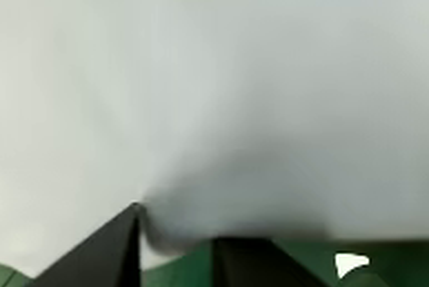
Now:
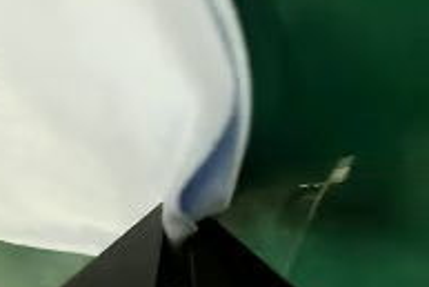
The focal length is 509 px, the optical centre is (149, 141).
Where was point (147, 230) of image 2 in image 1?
on the gripper
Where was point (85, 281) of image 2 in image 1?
on the gripper
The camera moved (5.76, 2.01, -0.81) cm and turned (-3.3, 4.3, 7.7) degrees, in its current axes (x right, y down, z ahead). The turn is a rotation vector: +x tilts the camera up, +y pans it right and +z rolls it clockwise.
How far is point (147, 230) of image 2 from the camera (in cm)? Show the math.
In image 1: it moves with the camera, so can't triangulate
Depth: about 14.2 cm
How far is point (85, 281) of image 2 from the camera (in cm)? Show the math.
In image 1: it moves with the camera, so can't triangulate
Depth: about 11.1 cm
